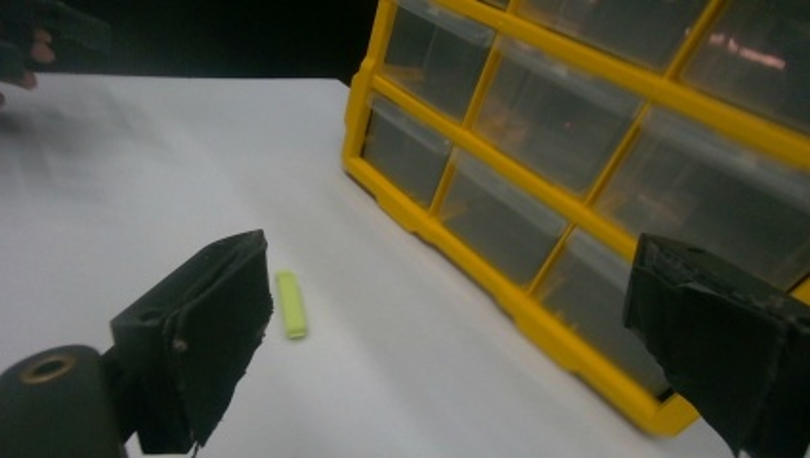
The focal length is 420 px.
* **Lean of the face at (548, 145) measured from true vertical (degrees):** 1
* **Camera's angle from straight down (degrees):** 55
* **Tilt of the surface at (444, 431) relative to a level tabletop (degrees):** 0
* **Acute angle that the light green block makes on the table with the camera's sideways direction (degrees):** 69
